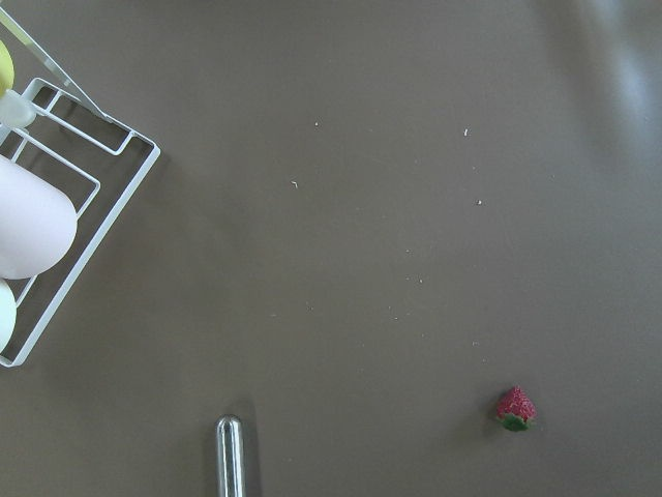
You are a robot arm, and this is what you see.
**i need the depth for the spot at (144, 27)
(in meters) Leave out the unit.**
0.466

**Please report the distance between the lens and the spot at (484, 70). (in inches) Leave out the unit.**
19.0

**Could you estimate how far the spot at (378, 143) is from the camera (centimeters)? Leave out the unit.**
46.4

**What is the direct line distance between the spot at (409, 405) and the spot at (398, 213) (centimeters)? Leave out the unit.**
17.4

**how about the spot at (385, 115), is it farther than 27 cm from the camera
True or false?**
true

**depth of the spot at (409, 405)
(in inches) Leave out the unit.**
16.8

